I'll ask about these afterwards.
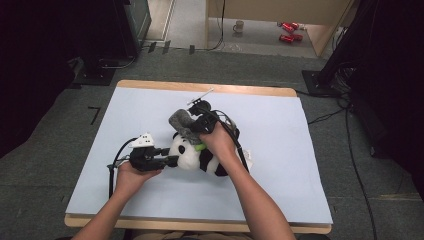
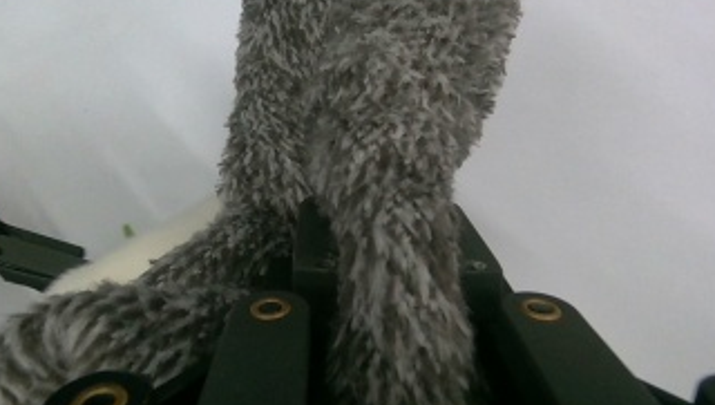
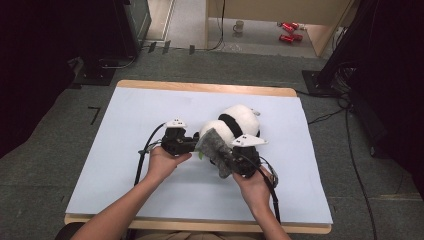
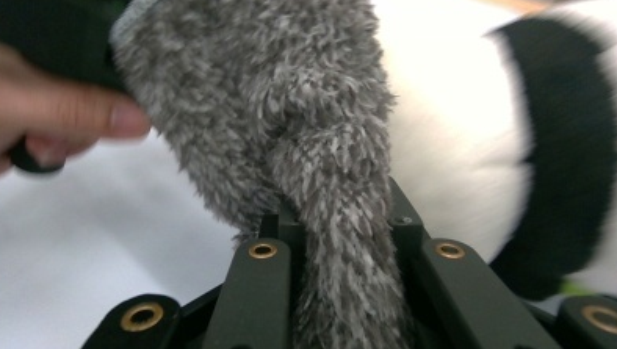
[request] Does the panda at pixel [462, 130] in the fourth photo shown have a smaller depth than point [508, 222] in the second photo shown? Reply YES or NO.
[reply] YES.
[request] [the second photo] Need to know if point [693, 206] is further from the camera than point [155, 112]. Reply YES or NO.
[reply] NO.
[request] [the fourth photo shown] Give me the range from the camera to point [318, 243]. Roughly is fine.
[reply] 7 centimeters.
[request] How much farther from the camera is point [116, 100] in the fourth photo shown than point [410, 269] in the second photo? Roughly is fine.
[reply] 6 centimeters.
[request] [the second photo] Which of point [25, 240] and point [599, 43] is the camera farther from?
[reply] Point [599, 43].
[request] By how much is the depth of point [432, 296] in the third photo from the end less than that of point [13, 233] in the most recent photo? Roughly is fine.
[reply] 18 centimeters.
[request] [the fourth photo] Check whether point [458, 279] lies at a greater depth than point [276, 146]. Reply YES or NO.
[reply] NO.
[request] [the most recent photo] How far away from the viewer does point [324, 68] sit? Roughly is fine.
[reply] 8 centimeters.
